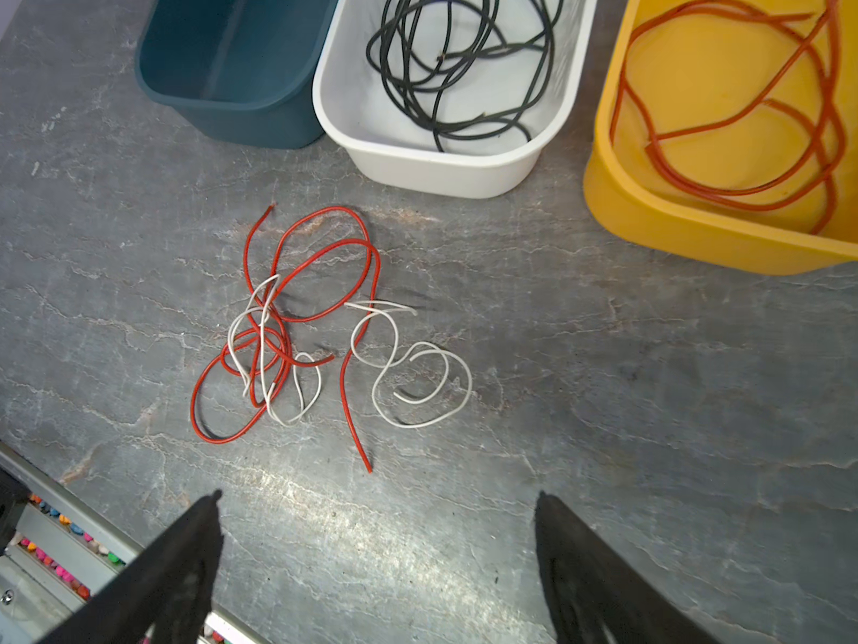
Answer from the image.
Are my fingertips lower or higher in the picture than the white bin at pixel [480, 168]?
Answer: Lower
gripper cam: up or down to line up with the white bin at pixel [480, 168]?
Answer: Up
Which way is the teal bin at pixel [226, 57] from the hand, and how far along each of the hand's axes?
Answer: 0.142 m to the left, 0.135 m up and 0.356 m forward
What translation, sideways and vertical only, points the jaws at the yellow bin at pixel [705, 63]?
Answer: 0.231 m to the right and 0.118 m up
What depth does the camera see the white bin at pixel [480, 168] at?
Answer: 0.208 m
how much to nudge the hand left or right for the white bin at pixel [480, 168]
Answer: 0.062 m to the right
